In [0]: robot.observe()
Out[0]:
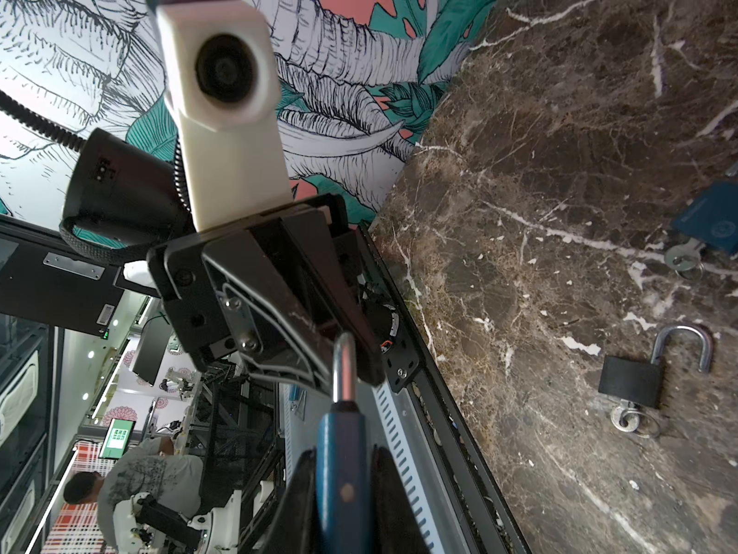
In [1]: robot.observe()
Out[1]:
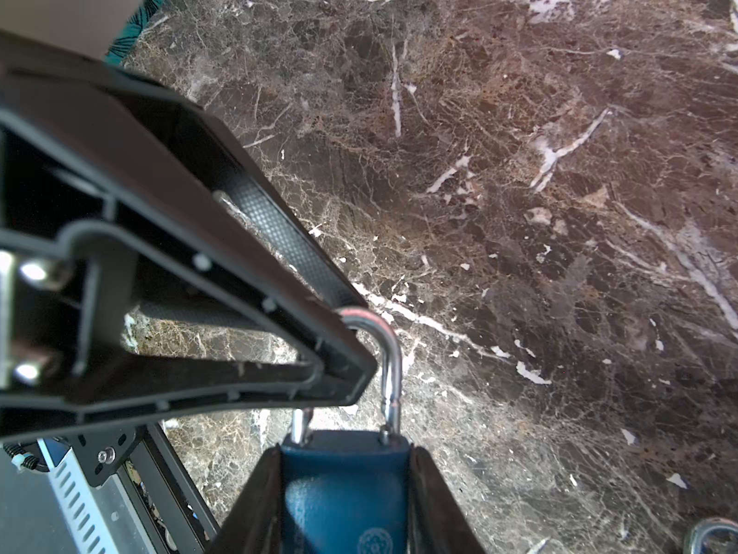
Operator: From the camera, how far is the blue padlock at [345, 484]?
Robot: The image puts the blue padlock at [345, 484] at a depth of 3.1 in.
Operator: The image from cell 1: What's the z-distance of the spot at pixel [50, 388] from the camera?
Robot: The spot at pixel [50, 388] has a depth from the camera of 2.2 in.
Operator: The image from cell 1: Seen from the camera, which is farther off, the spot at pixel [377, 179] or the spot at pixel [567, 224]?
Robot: Between the spot at pixel [377, 179] and the spot at pixel [567, 224], the object deeper in the scene is the spot at pixel [377, 179].
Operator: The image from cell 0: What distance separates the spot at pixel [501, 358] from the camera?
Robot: The spot at pixel [501, 358] has a depth from the camera of 13.4 in.
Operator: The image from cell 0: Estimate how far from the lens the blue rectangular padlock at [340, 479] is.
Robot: The blue rectangular padlock at [340, 479] has a depth from the camera of 2.5 in.
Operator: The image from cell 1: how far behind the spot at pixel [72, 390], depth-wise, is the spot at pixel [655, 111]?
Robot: The camera's distance to the spot at pixel [655, 111] is greater than its distance to the spot at pixel [72, 390] by 6.8 in.
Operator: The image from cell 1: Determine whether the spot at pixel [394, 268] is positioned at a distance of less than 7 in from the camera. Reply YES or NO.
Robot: NO
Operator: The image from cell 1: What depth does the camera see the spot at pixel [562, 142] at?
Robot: The spot at pixel [562, 142] has a depth from the camera of 9.4 in.
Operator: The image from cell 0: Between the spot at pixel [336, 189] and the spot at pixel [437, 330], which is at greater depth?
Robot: Of the pair the spot at pixel [336, 189] and the spot at pixel [437, 330], the one farther out is the spot at pixel [336, 189].
